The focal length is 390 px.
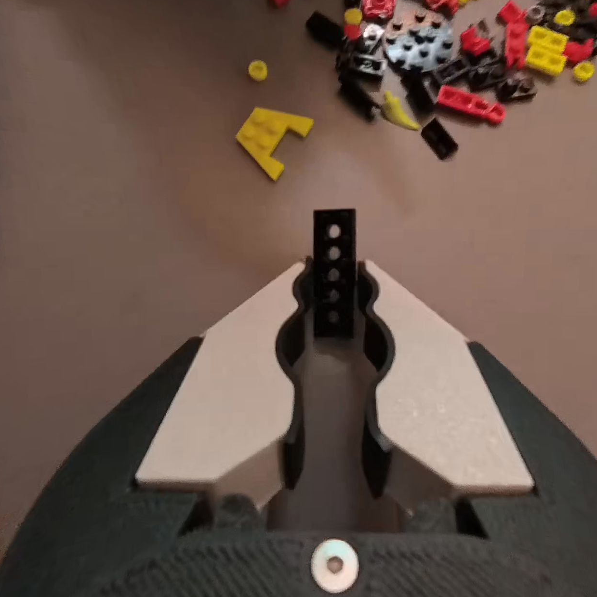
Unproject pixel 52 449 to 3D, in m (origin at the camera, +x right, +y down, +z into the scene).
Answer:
(-0.090, 0.057, 0.155)

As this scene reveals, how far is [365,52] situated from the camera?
0.560 ft

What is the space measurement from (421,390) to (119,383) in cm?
12.3

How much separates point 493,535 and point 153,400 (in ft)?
0.21

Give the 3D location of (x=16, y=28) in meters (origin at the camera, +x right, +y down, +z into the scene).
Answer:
(-0.124, -0.120, 0.187)

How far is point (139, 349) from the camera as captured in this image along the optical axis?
0.16 meters

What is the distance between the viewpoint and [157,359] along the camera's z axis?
0.517 ft

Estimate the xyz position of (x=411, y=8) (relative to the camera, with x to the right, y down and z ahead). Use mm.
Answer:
(54, -134, 176)

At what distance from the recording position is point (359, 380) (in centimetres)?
15.0

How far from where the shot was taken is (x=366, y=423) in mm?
76

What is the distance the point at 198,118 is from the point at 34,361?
11.8 cm

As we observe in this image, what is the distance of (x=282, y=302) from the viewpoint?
10.7cm

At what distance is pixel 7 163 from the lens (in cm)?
17.6

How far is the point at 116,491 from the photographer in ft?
0.21

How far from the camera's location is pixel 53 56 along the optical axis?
0.18 meters
